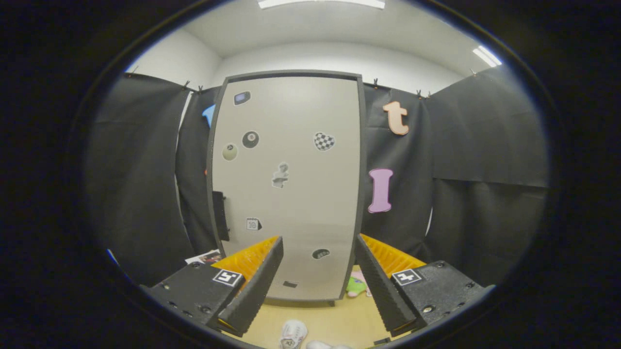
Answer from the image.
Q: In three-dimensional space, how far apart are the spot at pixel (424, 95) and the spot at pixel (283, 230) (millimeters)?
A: About 1057 mm.
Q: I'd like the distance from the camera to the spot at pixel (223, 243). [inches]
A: About 13.3 in.
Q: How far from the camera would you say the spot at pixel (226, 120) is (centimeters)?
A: About 29.8 cm.
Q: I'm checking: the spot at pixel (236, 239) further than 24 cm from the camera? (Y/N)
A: Y.
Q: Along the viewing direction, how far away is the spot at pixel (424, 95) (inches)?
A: About 25.1 in.
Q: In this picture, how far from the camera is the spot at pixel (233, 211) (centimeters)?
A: About 33.0 cm.
